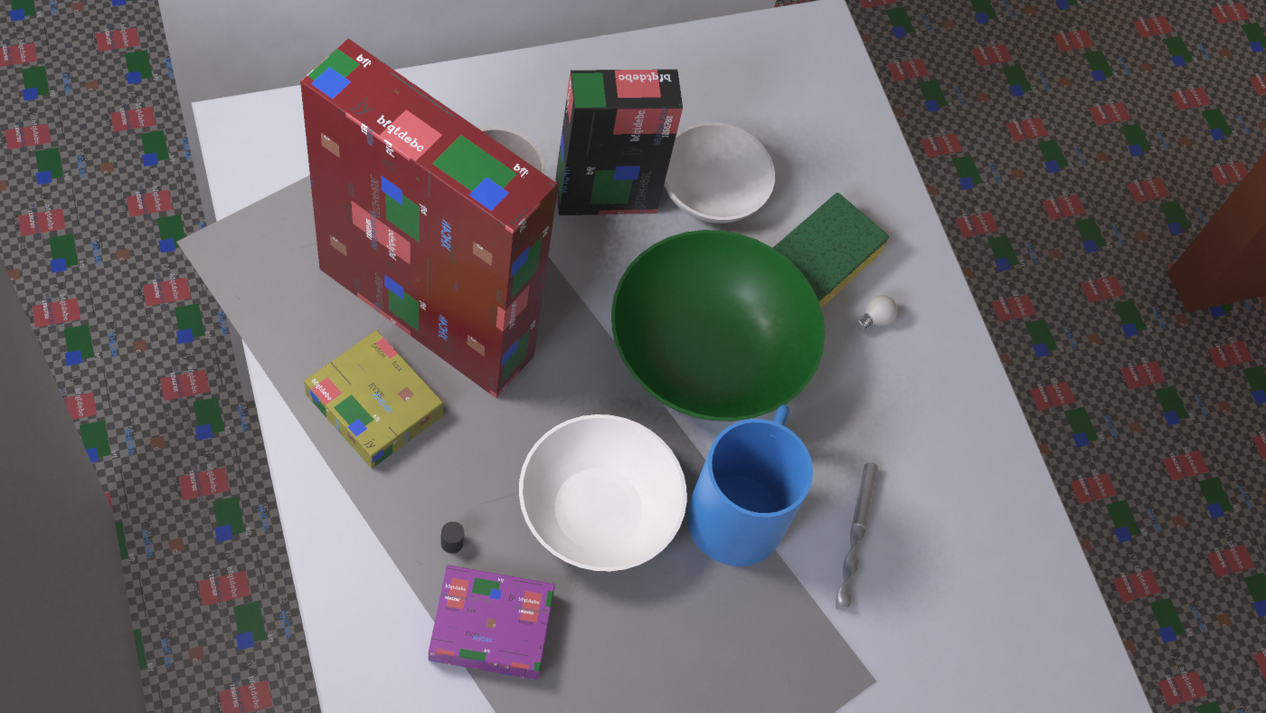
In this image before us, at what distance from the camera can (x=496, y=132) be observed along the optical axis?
52.95 inches

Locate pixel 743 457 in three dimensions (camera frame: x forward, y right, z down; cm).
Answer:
(130.3, 8.9, 8.1)

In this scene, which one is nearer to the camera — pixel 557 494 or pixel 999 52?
pixel 557 494

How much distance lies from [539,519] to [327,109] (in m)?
0.359

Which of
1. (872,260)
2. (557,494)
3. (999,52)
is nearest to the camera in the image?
(557,494)

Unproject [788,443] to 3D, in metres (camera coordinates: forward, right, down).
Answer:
(1.255, 0.120, 0.067)

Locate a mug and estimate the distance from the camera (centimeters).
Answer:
(752,482), 133.4 centimeters

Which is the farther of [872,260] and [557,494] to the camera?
[872,260]

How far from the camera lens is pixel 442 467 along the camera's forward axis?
1.312m

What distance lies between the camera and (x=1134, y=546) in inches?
92.06

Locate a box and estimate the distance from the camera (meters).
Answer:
(617, 140), 1.339 meters

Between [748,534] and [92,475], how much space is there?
1084 mm

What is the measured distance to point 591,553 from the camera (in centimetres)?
128.5

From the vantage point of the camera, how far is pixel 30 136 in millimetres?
2432

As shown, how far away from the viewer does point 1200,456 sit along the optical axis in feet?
7.935

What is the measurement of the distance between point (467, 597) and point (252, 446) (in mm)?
1087

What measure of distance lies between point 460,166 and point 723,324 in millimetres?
350

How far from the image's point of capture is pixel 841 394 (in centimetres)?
138.7

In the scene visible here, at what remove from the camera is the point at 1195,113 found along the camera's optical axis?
2.718 m
